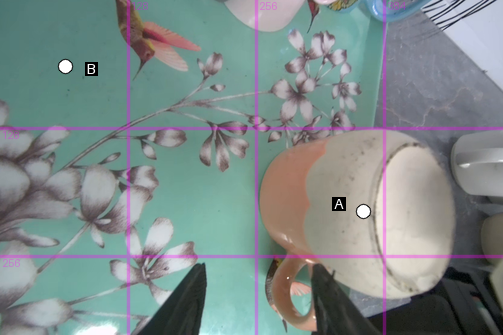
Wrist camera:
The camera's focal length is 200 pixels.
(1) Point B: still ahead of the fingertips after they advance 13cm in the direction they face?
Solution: No.
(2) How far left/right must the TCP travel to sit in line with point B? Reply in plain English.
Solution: That's 11.9cm to the left.
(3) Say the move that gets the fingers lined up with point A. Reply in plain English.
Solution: 4.7cm to the right and 2.8cm up should do it.
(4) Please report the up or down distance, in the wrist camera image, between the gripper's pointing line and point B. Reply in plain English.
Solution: Target offset 7.8cm up.
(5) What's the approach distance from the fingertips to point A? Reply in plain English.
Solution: 0.8cm from the fingertips.
